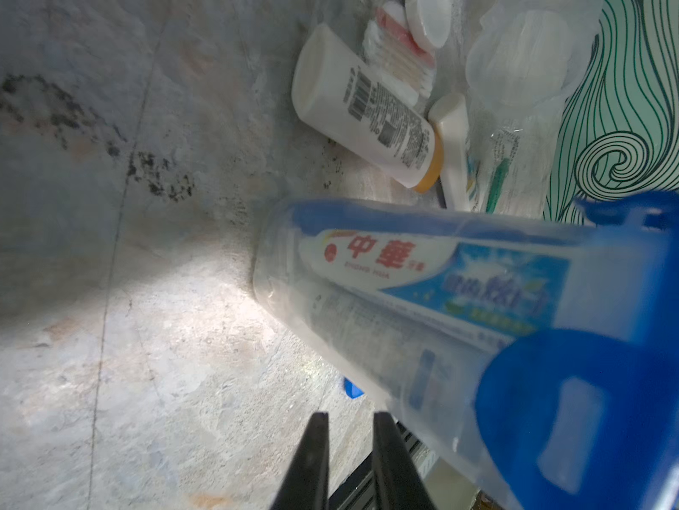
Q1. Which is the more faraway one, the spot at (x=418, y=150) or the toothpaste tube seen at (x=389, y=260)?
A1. spot at (x=418, y=150)

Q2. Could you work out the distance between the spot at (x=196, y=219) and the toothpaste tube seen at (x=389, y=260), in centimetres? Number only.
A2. 8.8

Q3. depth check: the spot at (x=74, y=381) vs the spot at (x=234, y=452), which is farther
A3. spot at (x=234, y=452)

